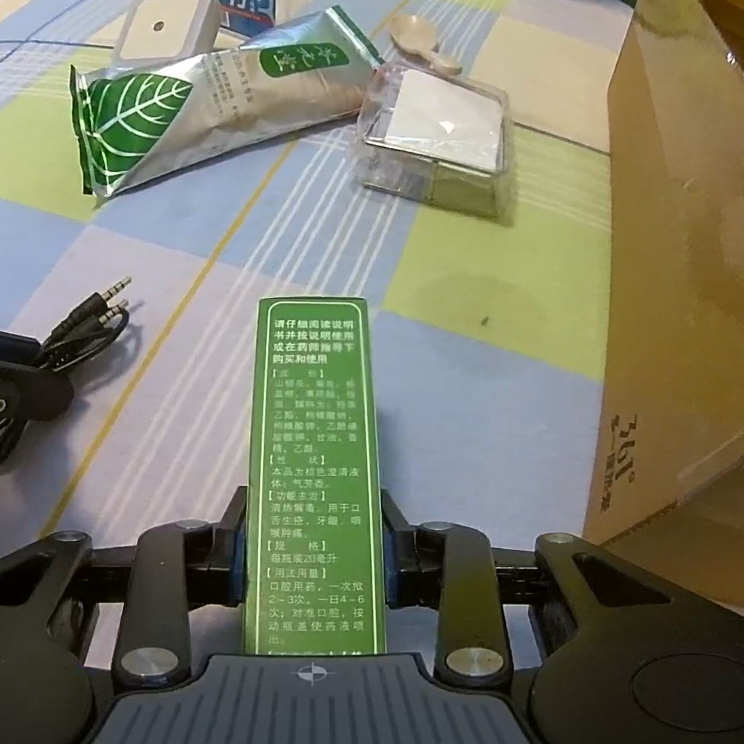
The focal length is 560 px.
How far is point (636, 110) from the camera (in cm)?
23.4
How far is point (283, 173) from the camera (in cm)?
27.0
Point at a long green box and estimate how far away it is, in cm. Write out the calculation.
Position in the image: (314, 513)
Endpoints: (249, 476), (377, 476)
Size in the image = 377 − 249 = 128 px
Physical size ≈ 2.7 cm
Depth = focal length × physical size ÷ size in the image = 560 × 2.7 ÷ 128 = 11.8 cm
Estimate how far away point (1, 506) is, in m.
0.18
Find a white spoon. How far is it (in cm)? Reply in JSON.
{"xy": [413, 35], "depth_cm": 33.7}
